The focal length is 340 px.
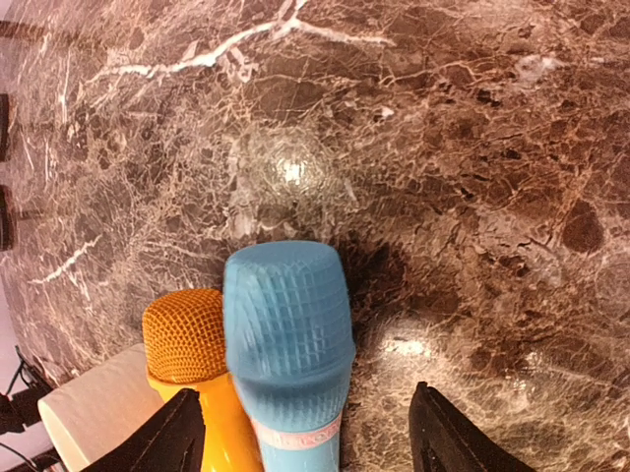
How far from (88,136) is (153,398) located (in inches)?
7.46

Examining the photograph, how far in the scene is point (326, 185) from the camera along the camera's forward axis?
12.6cm

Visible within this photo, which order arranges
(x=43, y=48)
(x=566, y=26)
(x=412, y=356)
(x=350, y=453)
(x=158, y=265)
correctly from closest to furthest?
(x=566, y=26) < (x=412, y=356) < (x=350, y=453) < (x=158, y=265) < (x=43, y=48)

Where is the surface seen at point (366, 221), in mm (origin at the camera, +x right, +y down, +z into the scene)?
(22, -6, 121)

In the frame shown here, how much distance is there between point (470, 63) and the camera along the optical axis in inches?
3.68

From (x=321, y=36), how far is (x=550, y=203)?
0.338ft

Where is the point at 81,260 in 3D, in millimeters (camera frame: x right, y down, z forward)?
(-188, 19, 240)

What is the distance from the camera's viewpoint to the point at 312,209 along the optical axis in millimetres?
131

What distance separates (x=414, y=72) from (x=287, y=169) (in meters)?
0.06

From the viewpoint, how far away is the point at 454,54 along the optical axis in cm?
9.5

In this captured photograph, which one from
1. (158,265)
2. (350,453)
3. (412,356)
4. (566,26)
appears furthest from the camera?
(158,265)

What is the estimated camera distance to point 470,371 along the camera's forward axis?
10.9 cm

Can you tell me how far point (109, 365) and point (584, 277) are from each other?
0.23 m

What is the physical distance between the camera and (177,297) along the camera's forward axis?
135 mm

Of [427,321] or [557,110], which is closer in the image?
[557,110]

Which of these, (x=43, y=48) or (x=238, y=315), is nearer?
(x=238, y=315)

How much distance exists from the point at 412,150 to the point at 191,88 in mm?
113

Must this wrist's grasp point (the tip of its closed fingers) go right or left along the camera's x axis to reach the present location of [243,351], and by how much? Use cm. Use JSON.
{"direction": "left", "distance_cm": 2.0}

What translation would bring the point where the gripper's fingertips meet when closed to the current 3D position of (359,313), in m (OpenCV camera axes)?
(0.021, -0.022, 0.034)

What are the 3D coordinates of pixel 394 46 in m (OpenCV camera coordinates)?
(0.032, -0.068, 0.105)

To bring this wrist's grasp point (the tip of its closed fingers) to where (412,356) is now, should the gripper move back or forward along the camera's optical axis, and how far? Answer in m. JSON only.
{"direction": "forward", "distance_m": 0.026}

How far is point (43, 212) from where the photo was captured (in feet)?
0.91

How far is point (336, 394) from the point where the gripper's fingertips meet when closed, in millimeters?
14

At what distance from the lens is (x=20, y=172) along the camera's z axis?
1.040ft

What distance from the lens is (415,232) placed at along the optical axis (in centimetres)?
11.3

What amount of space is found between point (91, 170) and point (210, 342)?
0.576 feet

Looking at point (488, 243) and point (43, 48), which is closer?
point (488, 243)
